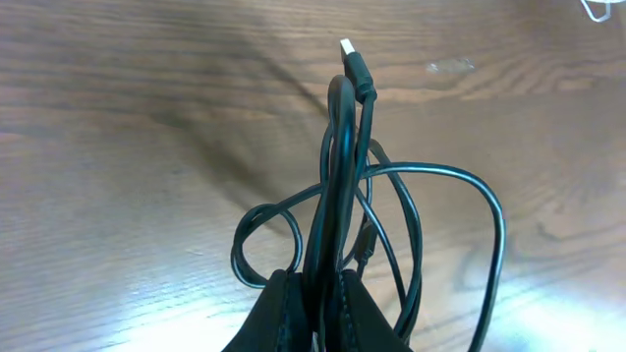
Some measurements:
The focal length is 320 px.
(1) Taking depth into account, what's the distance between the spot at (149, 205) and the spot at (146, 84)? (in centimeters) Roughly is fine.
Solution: 10cm
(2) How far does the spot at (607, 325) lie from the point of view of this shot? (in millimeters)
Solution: 472mm
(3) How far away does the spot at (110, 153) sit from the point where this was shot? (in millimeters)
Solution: 239mm
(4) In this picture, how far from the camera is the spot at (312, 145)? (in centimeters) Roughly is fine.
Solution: 31cm
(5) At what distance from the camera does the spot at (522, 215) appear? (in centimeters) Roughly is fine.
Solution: 42cm
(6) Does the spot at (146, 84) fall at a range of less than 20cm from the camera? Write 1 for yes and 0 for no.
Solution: 0
